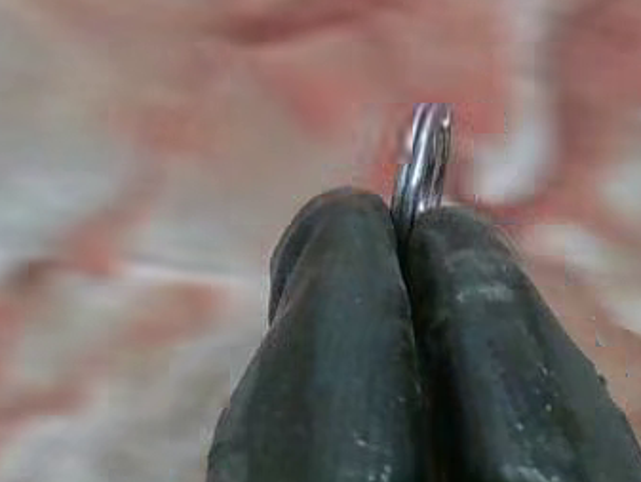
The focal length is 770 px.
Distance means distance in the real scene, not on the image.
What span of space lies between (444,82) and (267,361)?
169 millimetres

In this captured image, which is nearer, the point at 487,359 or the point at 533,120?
the point at 487,359

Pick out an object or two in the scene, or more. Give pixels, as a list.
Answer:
- key ring (423,160)

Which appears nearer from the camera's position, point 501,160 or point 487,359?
point 487,359

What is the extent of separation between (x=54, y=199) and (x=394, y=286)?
0.16 meters

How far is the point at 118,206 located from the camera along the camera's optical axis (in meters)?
0.21

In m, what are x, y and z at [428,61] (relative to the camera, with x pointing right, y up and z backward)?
(0.030, 0.051, -0.215)

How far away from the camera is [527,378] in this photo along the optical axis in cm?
6.1

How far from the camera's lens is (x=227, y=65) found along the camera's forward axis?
0.20 m

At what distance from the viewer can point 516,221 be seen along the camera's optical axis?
0.25 metres

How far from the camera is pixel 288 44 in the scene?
0.20 m

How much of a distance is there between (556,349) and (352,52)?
0.16m

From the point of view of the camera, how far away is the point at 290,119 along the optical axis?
0.701 ft

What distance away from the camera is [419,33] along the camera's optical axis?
0.691ft

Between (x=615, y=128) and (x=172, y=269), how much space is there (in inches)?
5.71

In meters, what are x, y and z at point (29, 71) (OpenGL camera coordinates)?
(-0.072, 0.042, -0.192)

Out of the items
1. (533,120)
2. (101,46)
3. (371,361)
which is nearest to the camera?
(371,361)

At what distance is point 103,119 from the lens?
20.2cm
